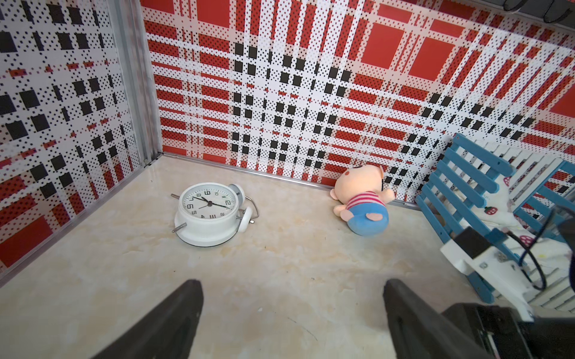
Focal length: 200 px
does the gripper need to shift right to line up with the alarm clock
No.
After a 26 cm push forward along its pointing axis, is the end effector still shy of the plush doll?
Yes.
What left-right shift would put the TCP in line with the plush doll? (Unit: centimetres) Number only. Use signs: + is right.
+15.4
